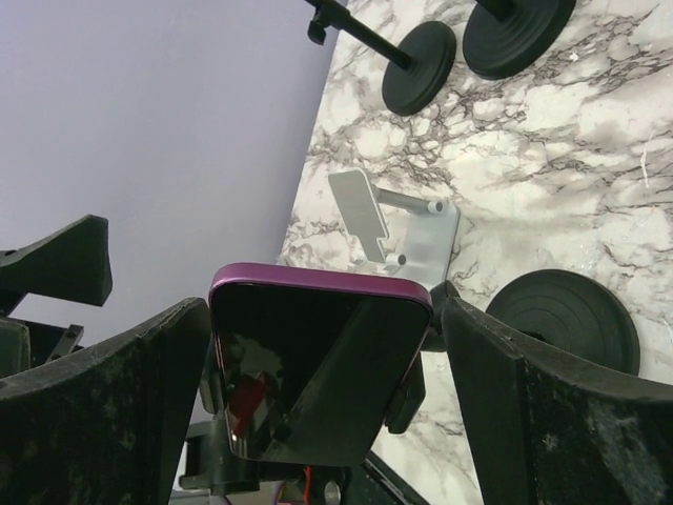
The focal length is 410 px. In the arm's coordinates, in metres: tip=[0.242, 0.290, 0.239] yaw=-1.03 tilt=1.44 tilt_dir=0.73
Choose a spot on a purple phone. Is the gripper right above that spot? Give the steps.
Purple phone: pixel (317, 346)
Spot straight below the gripper: (323, 309)
Offset right in the picture ≈ -0.002 m
Offset up in the picture ≈ -0.014 m
Picture right, in the arm's axes = (cos(yaw), sin(yaw)) = (cos(-1.03), sin(-1.03)) = (0.515, -0.857)
Picture up, in the arm's axes = (-sin(yaw), cos(yaw)) = (0.857, 0.515)
Move = offset right × picture right + offset up × picture up = -0.002 × (0.515, -0.857) + (-0.014) × (0.857, 0.515) = (-0.013, -0.005) m
Goal = tip + move = (0.242, 0.290) + (-0.013, -0.005) = (0.229, 0.285) m
Length of the move = √((-0.013)² + (-0.005)²) = 0.014 m
Lined up (within 0.02 m)? 0.014 < 0.02, so yes
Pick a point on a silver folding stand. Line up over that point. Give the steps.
Silver folding stand: pixel (422, 260)
Spot straight below the gripper: (323, 309)
Offset right in the picture ≈ -0.140 m, ignoring height (the point only appears right of the landing spot because of the viewpoint)
Offset up in the picture ≈ 0.136 m
Picture right, in the arm's axes = (cos(yaw), sin(yaw)) = (cos(-1.03), sin(-1.03)) = (0.515, -0.857)
Picture up, in the arm's axes = (-sin(yaw), cos(yaw)) = (0.857, 0.515)
Move = offset right × picture right + offset up × picture up = -0.140 × (0.515, -0.857) + 0.136 × (0.857, 0.515) = (0.044, 0.190) m
Goal = tip + move = (0.242, 0.290) + (0.044, 0.190) = (0.286, 0.480) m
Length of the move = √(0.044² + 0.190²) = 0.195 m
Lined up before the move (within 0.02 m)? 0.195 ≥ 0.02, so no
